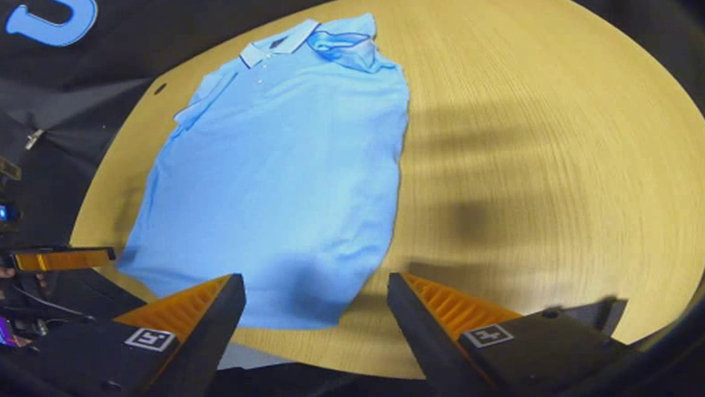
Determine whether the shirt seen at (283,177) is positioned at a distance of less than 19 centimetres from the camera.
No.
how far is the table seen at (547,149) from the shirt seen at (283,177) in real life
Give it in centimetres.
26.8 centimetres.
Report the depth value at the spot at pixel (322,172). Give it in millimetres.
289 millimetres.
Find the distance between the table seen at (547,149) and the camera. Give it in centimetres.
21.5 centimetres.
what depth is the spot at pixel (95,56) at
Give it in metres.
0.478 metres.
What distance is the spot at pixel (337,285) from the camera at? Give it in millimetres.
235 millimetres.
